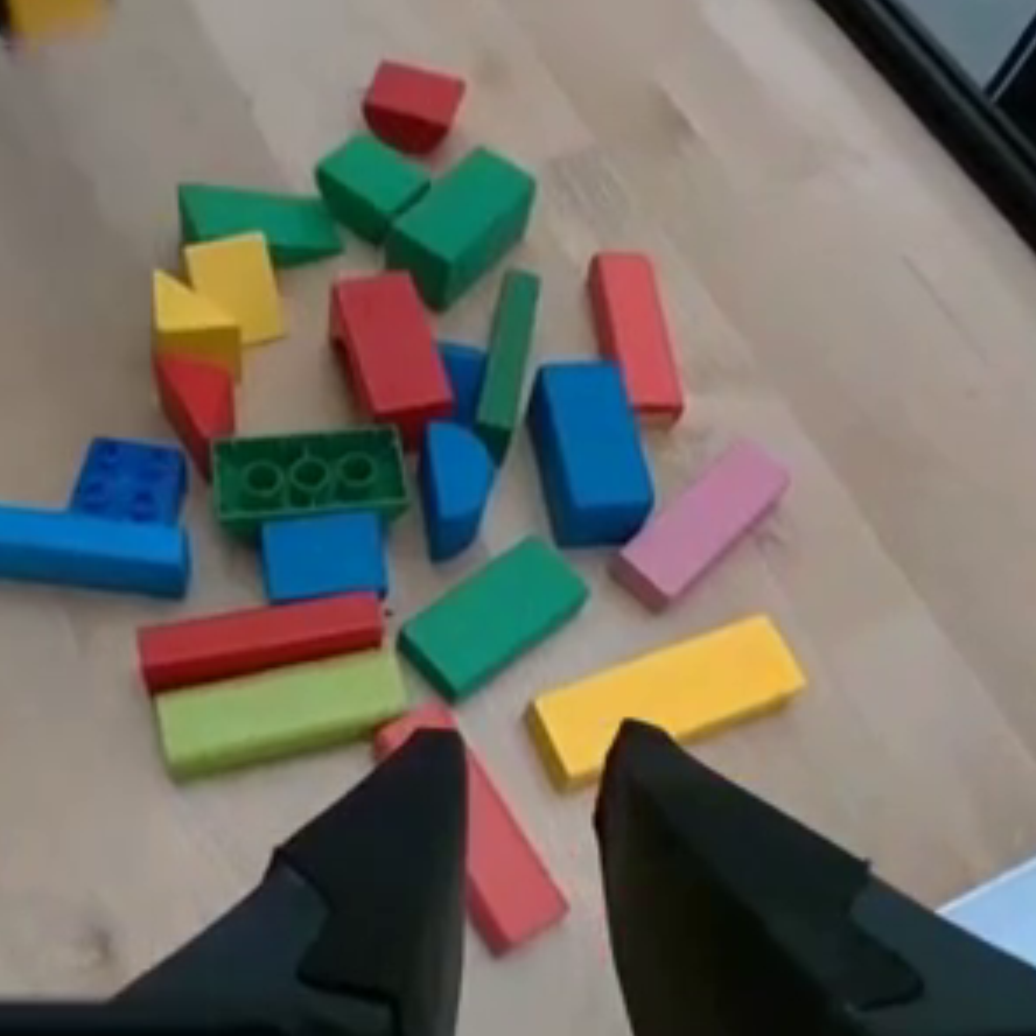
[request] Camera distance of the stray blue block at (x=15, y=544) (centimetres)? Leave out the unit.
[reply] 35.5
[request] Give your best guess for how wide the green block at (x=519, y=596) is. Answer in centimetres. Leave out the unit.
[reply] 3.0
[request] If I'm looking through this camera, how far away is the pink bar at (x=715, y=512) (centimetres)? Leave out the unit.
[reply] 40.3
